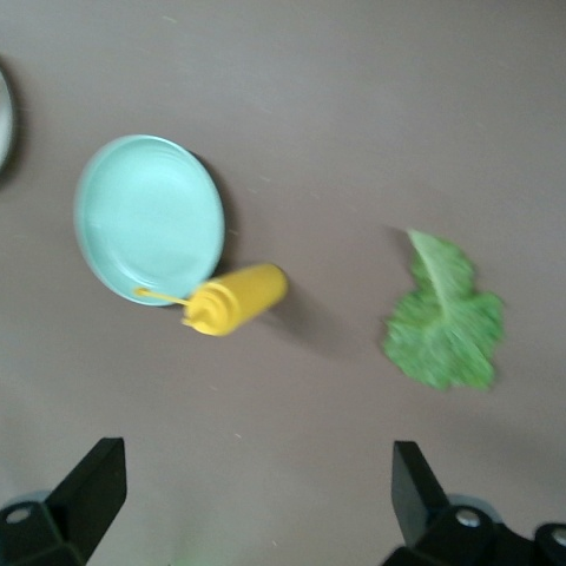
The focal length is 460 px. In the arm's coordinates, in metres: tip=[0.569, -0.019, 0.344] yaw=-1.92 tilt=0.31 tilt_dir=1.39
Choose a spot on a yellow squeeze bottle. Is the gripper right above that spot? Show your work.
Yellow squeeze bottle: at (238, 295)
Going straight down, the gripper lands at: (378, 288)
Offset right in the picture: about -0.108 m
Offset up in the picture: about 0.010 m
Picture right, in the arm's axes = (cos(yaw), sin(yaw)) = (cos(-1.92), sin(-1.92)) = (-0.342, -0.940)
Picture up, in the arm's axes = (-sin(yaw), cos(yaw)) = (0.940, -0.342)
Move = offset right * picture right + offset up * picture up = -0.108 * (-0.342, -0.940) + 0.010 * (0.940, -0.342) = (0.046, 0.098) m
Goal = tip + move = (0.569, -0.019) + (0.046, 0.098) = (0.615, 0.079) m
Length of the move = sqrt(0.046^2 + 0.098^2) = 0.108 m
Lined up (within 0.02 m)? 0.108 >= 0.02, so no
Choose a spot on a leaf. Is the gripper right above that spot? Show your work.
Leaf: at (446, 324)
Going straight down, the gripper lands at: (378, 288)
Offset right in the picture: about 0.070 m
Offset up in the picture: about -0.032 m
Picture right, in the arm's axes = (cos(yaw), sin(yaw)) = (cos(-1.92), sin(-1.92)) = (-0.342, -0.940)
Picture up, in the arm's axes = (-sin(yaw), cos(yaw)) = (0.940, -0.342)
Move = offset right * picture right + offset up * picture up = 0.070 * (-0.342, -0.940) + (-0.032) * (0.940, -0.342) = (-0.054, -0.055) m
Goal = tip + move = (0.569, -0.019) + (-0.054, -0.055) = (0.515, -0.074) m
Length of the move = sqrt((-0.054)^2 + (-0.055)^2) = 0.077 m
Lined up (within 0.02 m)? 0.077 >= 0.02, so no
